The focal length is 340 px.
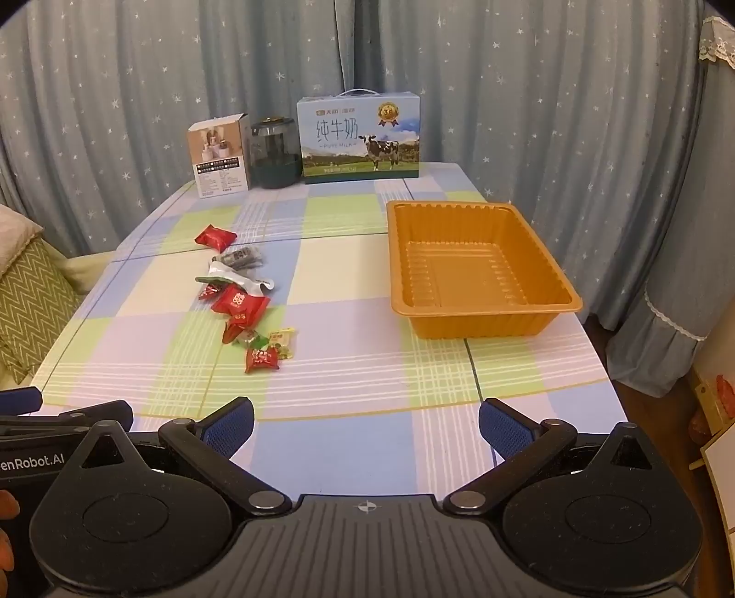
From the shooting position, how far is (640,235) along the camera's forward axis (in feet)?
3.42

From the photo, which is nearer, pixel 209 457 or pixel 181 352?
pixel 209 457

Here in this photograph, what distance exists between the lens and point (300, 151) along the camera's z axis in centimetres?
71.4

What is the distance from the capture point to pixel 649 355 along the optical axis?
104.4cm

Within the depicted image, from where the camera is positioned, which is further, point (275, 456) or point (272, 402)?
point (272, 402)

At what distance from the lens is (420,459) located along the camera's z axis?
0.28 meters

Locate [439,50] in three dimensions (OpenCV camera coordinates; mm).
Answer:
(198, -727, 709)

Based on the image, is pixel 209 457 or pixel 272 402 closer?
pixel 209 457

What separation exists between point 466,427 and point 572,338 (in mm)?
197

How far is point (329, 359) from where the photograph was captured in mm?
375

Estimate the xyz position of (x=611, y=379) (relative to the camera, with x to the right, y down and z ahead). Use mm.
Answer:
(1073, 266, 1217)

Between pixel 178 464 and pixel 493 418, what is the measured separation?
0.330 feet

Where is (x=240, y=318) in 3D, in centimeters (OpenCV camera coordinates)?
(-15.3, 0.0, 39.8)

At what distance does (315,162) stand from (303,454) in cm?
65.9

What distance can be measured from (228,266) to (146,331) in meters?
0.15

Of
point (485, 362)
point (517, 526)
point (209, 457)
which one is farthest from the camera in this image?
point (485, 362)

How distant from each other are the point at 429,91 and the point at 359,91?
22.7 centimetres

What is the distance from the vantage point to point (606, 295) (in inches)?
52.12

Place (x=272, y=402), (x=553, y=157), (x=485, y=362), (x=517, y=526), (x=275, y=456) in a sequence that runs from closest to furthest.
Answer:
(x=517, y=526) < (x=275, y=456) < (x=272, y=402) < (x=485, y=362) < (x=553, y=157)

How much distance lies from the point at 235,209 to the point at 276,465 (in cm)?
57.8

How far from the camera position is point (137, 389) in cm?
34.3

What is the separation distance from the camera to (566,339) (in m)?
0.38

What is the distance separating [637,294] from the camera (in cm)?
115.6
